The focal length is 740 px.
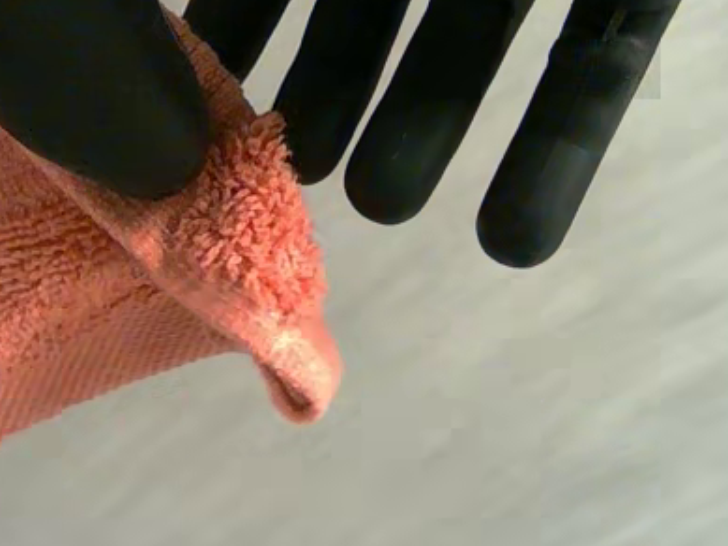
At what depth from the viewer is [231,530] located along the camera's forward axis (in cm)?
58.8

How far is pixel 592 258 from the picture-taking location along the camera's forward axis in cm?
59.6

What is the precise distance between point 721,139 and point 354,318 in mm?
319

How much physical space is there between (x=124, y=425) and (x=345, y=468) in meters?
0.177

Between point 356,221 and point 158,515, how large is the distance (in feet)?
0.916

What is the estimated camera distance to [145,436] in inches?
22.24

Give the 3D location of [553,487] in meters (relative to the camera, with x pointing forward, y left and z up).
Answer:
(0.623, -0.153, -0.174)

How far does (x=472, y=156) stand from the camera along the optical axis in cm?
56.7

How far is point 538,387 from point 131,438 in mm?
323

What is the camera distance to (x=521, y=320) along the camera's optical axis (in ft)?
1.954

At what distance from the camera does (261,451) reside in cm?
58.1

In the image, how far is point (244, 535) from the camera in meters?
0.590

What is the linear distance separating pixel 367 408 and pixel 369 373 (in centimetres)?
2.9

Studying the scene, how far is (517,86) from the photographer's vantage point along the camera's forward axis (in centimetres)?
56.4

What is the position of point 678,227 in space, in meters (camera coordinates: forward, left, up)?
(0.603, -0.246, 0.037)

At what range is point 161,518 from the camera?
57.8cm

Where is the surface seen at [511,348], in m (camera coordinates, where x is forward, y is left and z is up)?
(0.598, -0.115, -0.059)

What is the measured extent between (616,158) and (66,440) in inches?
18.82
